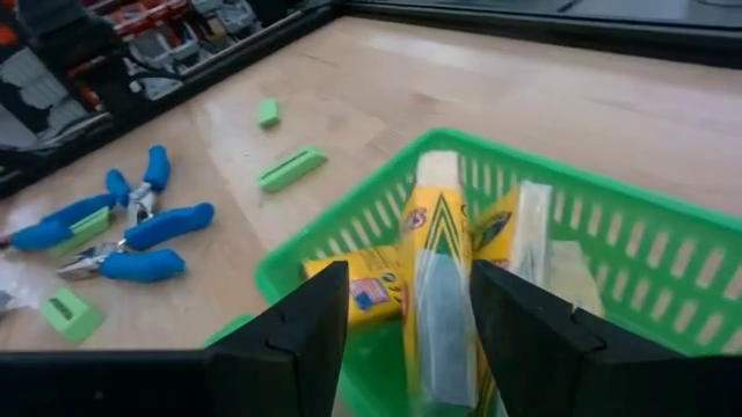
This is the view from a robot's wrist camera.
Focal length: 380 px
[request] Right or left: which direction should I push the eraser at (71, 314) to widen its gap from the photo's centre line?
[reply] left
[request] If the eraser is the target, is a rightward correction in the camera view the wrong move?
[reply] yes
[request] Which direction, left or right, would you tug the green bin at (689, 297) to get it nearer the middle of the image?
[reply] left
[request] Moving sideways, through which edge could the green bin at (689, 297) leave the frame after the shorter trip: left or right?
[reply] right
